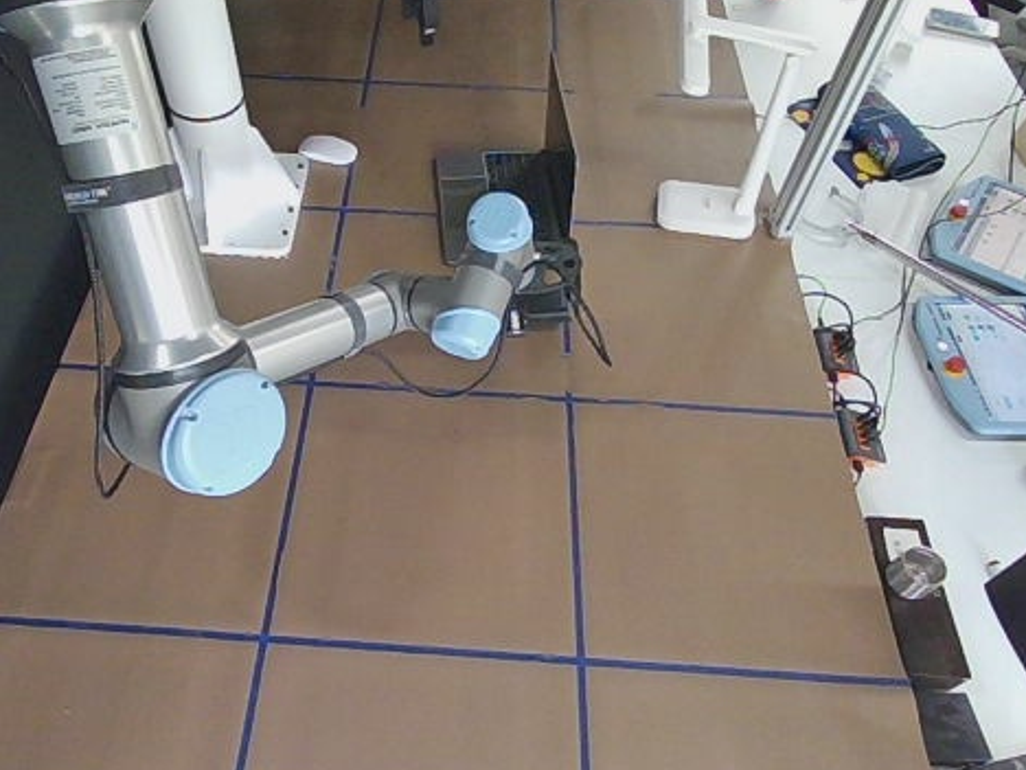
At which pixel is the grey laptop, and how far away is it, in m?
(544, 178), 1.518 m
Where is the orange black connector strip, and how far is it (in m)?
(862, 428), 1.283 m
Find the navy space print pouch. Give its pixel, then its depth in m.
(875, 145), 1.724 m
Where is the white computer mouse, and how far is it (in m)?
(334, 150), 1.545 m
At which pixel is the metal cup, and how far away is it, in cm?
(919, 571), 108.9 cm
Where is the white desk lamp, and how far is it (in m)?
(687, 209), 1.451 m
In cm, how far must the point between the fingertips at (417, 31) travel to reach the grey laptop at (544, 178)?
34.5
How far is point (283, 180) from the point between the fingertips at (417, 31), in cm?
35.1
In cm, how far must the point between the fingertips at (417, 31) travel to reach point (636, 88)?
54.1
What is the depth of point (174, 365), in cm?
67.2
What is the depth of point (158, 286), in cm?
68.0
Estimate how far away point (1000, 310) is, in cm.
143.3
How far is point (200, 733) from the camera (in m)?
0.959
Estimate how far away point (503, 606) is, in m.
1.050
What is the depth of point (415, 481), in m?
1.154
